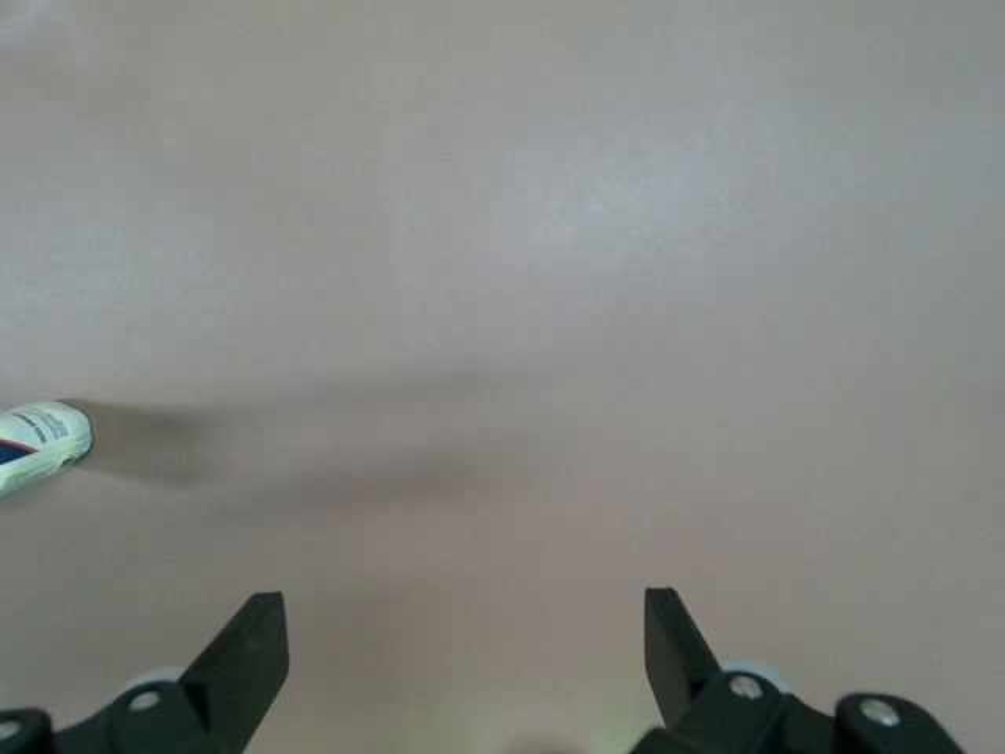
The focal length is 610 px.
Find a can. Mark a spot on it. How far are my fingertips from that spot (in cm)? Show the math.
Where the fingertips would meet: at (465, 600), depth ≈ 16.4 cm
Can: at (43, 435), depth ≈ 57.1 cm
Ahead = object depth − fingertip depth = 57.1 − 16.4 = 40.7 cm
Right of the fingertips ≈ -42.9 cm
Down from the fingertips ≈ -0.6 cm
Total distance = √(ahead² + right² + down²) = √(40.7² + (-42.9)² + (-0.6)²) = 59.1 cm
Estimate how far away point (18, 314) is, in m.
0.624
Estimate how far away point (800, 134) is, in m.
0.584
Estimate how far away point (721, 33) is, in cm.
57.1
